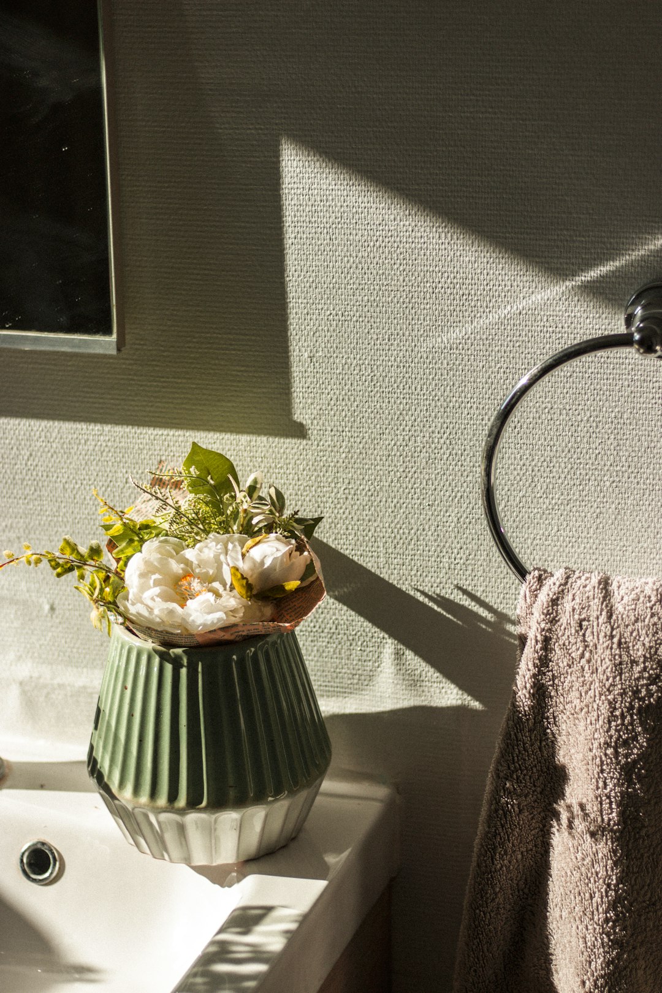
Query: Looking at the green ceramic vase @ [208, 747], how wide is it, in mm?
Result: approximately 155 millimetres
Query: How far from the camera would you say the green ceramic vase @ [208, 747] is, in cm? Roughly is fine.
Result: approximately 86 centimetres
